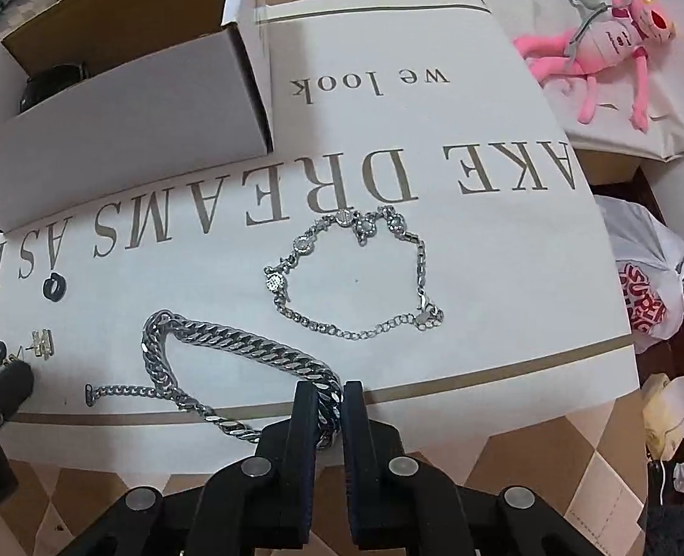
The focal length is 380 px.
distance camera the spot at pixel (552, 503)
Approximately 111 millimeters
Checking: how far is the spot at pixel (93, 414) from the spot at pixel (449, 420)?
Approximately 145 millimeters
the depth at the spot at pixel (93, 414)?
Approximately 127 millimeters
Estimate the distance that separates the spot at pixel (552, 503) and the spot at pixel (573, 129).
Approximately 543 millimeters
From this vantage point, how far off is the spot at pixel (527, 447)?
Approximately 120 millimeters
Guess how far the spot at pixel (36, 278) is from the lens.
Approximately 148 millimeters
Does the spot at pixel (449, 420) lie farther from the camera than the spot at pixel (573, 129)?
No
Let me check the distance from the spot at pixel (36, 278) to the spot at pixel (58, 533).
Approximately 130 millimeters
